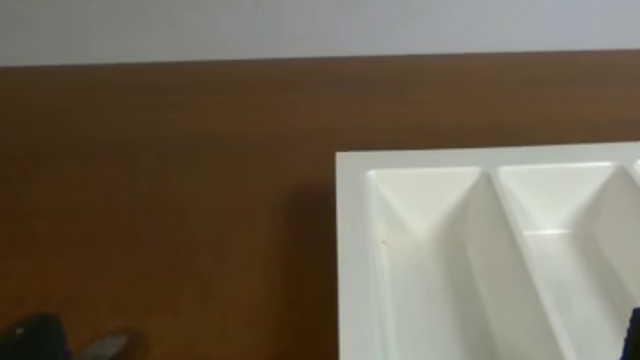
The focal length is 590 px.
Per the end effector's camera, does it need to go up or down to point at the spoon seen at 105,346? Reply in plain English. Head down to aim at the spoon seen at 105,346.
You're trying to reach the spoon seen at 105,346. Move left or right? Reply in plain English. Should be left.
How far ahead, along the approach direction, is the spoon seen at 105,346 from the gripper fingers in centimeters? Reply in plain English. 14.7 centimetres forward.
